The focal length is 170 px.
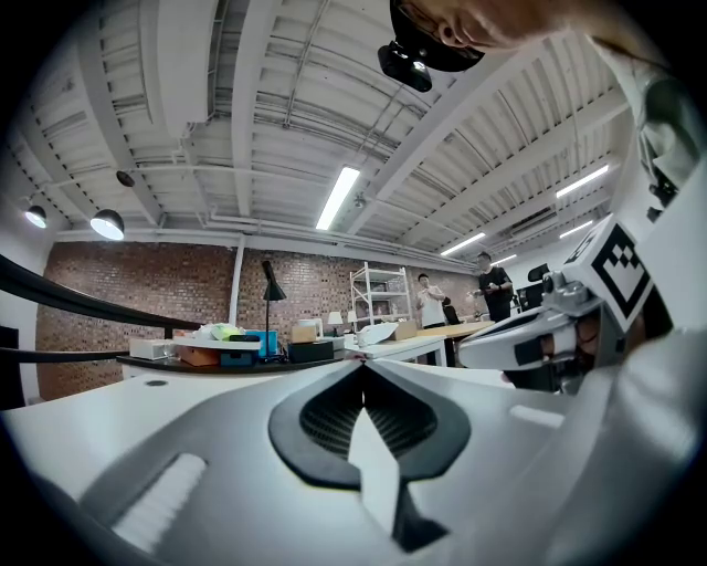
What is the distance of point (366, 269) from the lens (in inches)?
116.60

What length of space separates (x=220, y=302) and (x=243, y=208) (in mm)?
1562

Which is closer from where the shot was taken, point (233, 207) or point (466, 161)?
point (466, 161)

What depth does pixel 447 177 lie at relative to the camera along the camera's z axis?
2.302 m

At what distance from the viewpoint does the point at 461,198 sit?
2.666m

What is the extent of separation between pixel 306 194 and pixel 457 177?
252.8 centimetres

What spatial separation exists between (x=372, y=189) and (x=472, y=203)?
185.3cm

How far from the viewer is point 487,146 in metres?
1.633

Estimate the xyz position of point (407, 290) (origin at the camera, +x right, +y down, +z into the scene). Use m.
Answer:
(1.019, 0.232, 3.394)

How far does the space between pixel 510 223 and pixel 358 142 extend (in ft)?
12.675

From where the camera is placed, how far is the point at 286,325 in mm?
2684

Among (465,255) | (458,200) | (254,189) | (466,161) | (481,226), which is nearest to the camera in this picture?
(466,161)

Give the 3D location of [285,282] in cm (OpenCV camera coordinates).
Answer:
(-131.7, 6.2, 290.0)

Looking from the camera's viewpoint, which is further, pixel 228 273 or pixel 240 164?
pixel 228 273

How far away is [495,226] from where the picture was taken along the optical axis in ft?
11.010

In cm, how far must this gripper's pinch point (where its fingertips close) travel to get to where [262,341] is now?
100.7

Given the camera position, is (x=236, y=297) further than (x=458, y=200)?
No

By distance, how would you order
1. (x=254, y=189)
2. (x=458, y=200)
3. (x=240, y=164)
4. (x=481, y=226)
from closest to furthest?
(x=240, y=164) → (x=254, y=189) → (x=458, y=200) → (x=481, y=226)

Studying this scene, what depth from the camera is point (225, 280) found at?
7.943 feet

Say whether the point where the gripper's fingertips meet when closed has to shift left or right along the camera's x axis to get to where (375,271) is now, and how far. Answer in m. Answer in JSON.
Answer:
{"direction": "right", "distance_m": 0.307}

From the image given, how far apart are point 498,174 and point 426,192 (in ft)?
4.185

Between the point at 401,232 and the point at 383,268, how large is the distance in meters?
0.972

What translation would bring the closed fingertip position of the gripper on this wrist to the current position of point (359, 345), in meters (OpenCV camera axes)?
(0.001, 0.335, 0.828)

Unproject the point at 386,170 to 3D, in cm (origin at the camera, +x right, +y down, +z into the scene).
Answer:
(38.6, -149.5, 206.1)

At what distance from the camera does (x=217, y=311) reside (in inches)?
87.31

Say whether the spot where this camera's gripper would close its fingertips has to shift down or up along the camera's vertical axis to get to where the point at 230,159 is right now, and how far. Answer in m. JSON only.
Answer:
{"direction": "up", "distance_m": 1.646}

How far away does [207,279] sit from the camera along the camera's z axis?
7.438 ft
